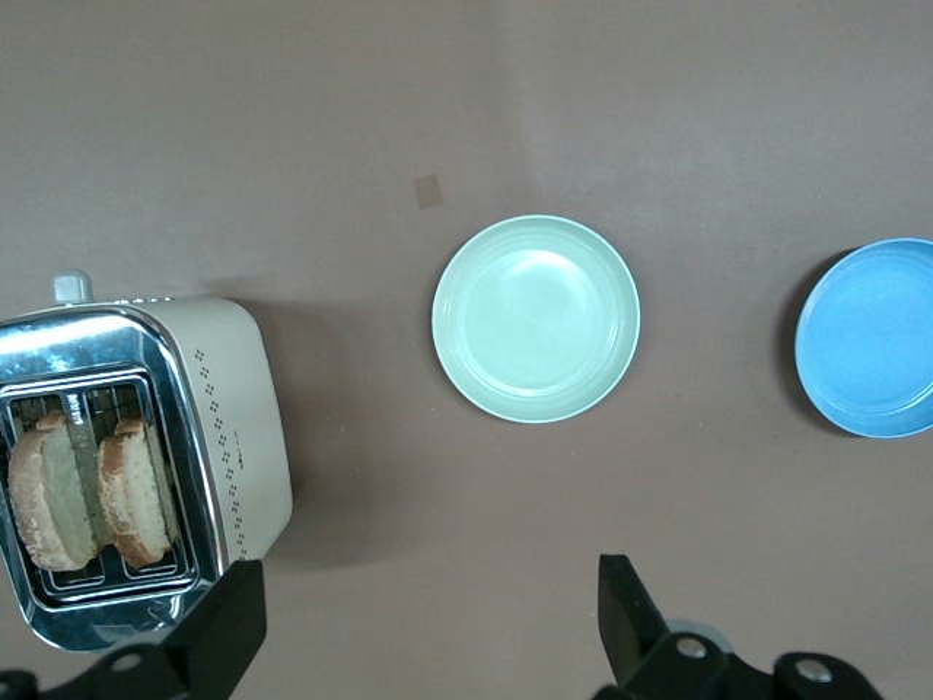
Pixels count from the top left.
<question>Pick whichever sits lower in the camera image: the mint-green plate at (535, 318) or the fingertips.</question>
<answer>The fingertips.</answer>
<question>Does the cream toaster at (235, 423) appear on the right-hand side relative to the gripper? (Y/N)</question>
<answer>N.</answer>
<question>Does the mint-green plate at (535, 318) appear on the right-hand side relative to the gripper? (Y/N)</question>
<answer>Y.</answer>
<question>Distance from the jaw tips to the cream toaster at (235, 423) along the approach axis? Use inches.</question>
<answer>11.3 inches.</answer>
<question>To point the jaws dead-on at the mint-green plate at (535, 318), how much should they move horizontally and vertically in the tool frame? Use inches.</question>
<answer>2.9 inches right and 2.5 inches up.</answer>
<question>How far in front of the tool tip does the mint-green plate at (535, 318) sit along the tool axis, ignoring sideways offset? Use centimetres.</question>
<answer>40.0 centimetres.</answer>
